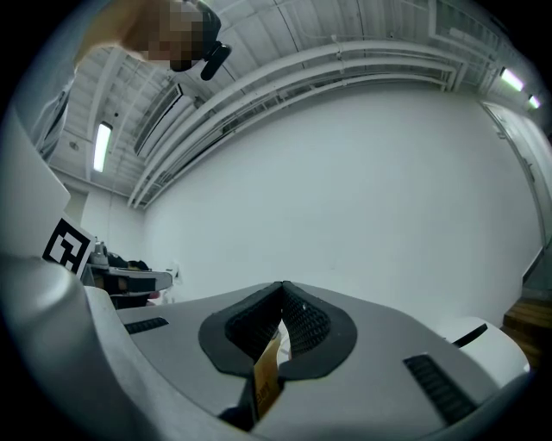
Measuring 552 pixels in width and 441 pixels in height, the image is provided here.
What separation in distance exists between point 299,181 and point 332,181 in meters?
0.226

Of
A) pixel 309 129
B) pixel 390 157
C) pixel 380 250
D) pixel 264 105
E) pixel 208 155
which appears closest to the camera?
pixel 380 250

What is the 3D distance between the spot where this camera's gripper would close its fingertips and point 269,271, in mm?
790

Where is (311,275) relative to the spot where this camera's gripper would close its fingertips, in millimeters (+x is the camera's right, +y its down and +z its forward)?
(188, 279, 614)

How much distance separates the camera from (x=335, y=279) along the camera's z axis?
0.661 m

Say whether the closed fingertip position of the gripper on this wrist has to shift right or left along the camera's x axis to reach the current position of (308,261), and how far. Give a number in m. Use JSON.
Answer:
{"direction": "right", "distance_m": 0.171}

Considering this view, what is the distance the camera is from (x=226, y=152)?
1.376 metres

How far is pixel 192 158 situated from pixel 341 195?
195.6 centimetres

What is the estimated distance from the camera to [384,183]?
2.150ft

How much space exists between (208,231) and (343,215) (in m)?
1.184

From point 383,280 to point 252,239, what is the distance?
2.865ft

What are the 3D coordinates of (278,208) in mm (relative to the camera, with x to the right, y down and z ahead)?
(-19, -70, 916)

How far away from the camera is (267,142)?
44.41 inches

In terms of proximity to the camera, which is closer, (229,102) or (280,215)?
(280,215)

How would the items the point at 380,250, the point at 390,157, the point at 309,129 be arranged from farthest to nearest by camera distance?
the point at 309,129 → the point at 390,157 → the point at 380,250

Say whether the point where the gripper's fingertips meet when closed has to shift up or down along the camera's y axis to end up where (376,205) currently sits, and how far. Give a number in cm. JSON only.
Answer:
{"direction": "up", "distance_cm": 13.1}

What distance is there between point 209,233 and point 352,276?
122.4cm

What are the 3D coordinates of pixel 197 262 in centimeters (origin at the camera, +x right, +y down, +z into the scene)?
(-85.6, 44.5, 116.4)

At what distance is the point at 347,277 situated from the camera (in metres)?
0.639

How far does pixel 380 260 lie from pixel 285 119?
55.83 inches

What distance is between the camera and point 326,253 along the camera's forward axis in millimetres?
719

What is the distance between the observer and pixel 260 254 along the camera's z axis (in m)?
0.887

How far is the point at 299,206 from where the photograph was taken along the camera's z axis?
2.799 ft

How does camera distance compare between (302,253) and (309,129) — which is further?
(309,129)

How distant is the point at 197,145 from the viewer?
4.610 feet

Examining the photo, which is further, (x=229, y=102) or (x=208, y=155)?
(x=208, y=155)

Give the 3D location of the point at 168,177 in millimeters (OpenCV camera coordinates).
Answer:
(-1956, -731, 1803)
